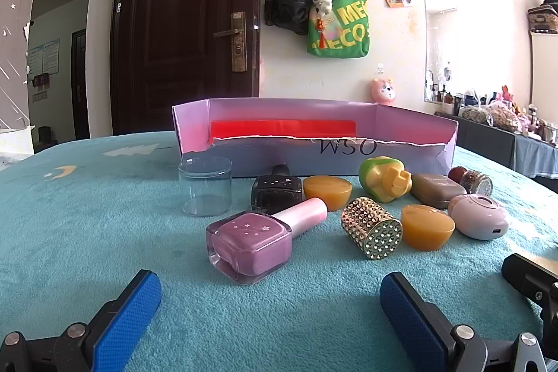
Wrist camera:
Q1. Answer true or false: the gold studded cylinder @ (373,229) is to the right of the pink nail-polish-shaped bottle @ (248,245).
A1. true

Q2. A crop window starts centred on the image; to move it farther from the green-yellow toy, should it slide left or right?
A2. left

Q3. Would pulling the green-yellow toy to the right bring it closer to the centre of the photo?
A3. no

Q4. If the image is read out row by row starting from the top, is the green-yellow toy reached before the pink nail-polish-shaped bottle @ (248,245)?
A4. yes

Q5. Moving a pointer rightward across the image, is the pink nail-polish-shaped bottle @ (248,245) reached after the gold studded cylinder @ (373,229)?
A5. no

